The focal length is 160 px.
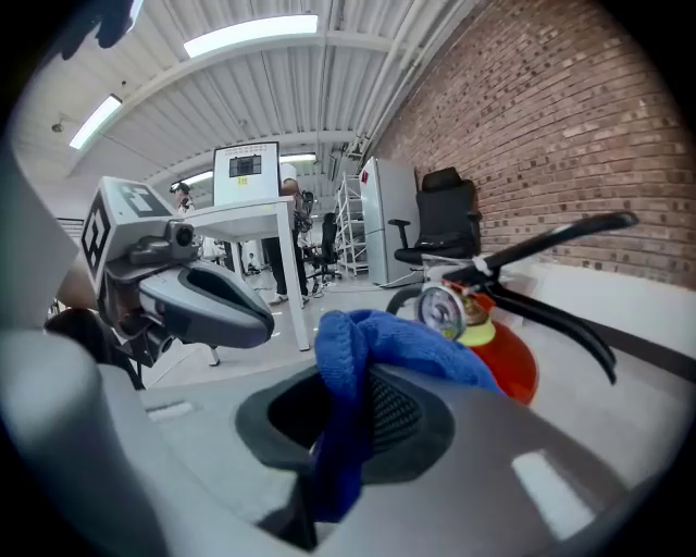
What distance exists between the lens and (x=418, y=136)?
1524mm

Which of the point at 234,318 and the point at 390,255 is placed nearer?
the point at 234,318

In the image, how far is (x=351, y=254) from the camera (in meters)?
3.103

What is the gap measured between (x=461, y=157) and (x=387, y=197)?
84.6cm

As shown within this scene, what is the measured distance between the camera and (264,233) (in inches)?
49.38

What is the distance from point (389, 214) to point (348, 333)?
1841 mm

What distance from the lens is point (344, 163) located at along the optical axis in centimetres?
334.1

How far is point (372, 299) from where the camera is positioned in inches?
61.35

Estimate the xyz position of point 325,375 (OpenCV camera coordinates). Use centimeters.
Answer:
(-1.3, 5.2, 8.0)

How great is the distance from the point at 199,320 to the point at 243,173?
1.101m

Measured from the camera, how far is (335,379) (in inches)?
3.12

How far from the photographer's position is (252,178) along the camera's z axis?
81.0 cm

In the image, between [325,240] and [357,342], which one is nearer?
[357,342]

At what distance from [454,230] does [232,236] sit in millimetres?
1776

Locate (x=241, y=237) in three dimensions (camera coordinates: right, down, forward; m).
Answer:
(-0.920, -0.353, 1.237)

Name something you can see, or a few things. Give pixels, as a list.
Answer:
- gauge [440,310]
- cloth [392,349]
- black lever [551,238]

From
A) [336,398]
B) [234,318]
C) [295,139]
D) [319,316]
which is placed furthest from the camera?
[295,139]

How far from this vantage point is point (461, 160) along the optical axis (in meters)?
1.095
